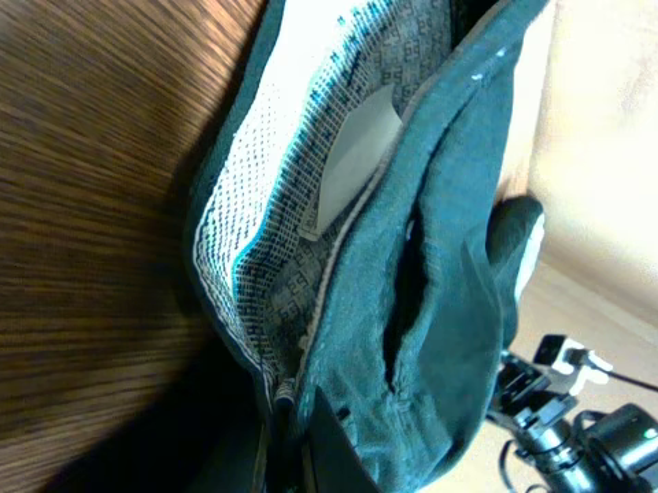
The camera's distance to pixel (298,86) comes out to 10.3 cm.
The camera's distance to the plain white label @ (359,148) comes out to 12.7 cm.
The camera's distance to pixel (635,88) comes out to 33.0 cm.
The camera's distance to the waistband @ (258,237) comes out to 10.9 cm.
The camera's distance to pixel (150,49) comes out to 7.4 cm.
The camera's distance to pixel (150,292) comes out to 10.0 cm.
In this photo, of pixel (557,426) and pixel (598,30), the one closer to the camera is pixel (598,30).
